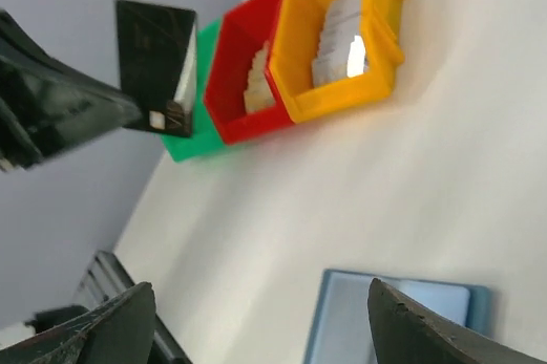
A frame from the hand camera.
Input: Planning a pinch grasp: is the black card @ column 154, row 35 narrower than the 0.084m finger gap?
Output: Yes
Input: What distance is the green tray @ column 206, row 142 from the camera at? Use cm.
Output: Approx. 58cm
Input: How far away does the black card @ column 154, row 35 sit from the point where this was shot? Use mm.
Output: Approx. 261mm
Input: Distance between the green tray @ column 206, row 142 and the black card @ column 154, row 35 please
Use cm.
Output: Approx. 32cm
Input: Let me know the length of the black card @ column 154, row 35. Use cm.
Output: Approx. 8cm
